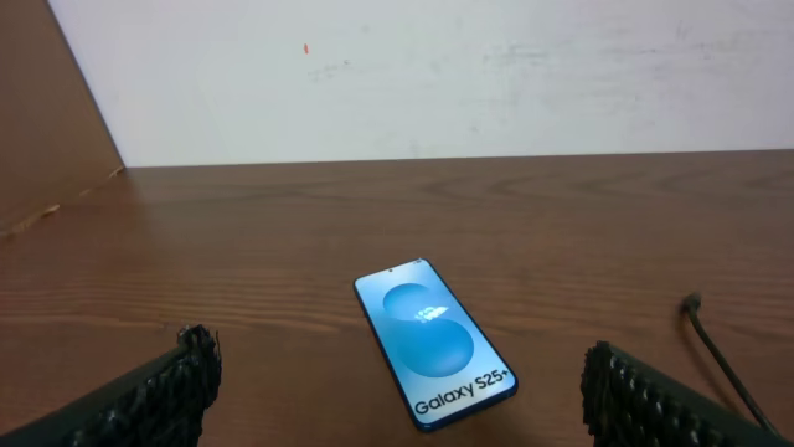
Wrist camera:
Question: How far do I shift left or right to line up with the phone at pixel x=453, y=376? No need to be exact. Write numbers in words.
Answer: four centimetres to the right

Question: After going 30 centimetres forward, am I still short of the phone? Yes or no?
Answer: no

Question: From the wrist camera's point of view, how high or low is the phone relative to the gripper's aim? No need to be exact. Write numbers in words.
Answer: fourteen centimetres down

